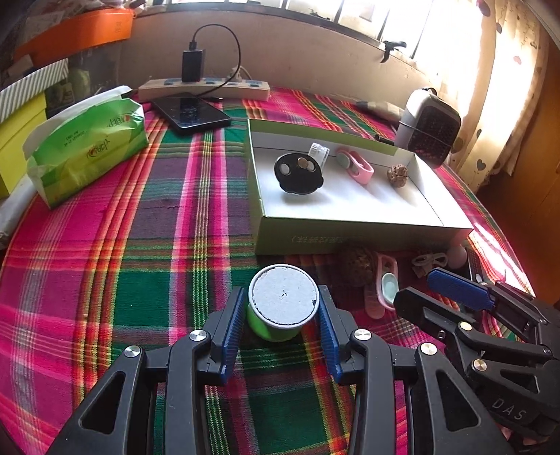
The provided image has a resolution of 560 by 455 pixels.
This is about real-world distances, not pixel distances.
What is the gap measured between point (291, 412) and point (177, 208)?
0.16 metres

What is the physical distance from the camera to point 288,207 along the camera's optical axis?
0.18 meters

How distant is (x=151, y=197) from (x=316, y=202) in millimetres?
143

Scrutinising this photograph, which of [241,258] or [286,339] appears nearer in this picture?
[286,339]

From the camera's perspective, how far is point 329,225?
5.35 inches

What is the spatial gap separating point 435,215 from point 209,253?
10.48 inches

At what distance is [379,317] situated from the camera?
0.440 feet

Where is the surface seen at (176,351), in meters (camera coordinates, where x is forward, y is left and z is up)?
(0.065, 0.037, -0.044)

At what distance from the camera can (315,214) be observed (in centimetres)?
18.7

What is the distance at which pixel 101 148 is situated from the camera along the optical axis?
0.499 ft

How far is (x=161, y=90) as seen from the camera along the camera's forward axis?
31.3 centimetres

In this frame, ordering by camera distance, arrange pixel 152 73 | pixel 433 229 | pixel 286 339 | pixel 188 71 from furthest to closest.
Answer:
pixel 152 73 > pixel 188 71 > pixel 433 229 > pixel 286 339

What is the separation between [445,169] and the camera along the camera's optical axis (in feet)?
1.33

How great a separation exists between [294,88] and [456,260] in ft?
1.77

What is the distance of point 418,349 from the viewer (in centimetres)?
6.3

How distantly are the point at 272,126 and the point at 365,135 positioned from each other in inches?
8.75

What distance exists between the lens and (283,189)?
19.3 centimetres

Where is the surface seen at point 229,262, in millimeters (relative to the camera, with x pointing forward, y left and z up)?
(141, 32, -23)

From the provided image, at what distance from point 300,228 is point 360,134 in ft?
1.00

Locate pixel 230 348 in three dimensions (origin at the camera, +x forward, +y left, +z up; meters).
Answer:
(0.076, 0.019, -0.047)

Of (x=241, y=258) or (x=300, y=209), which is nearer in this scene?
(x=241, y=258)

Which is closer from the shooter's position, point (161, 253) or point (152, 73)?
point (161, 253)

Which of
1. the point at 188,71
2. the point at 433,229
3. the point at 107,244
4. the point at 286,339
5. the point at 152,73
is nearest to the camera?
the point at 286,339
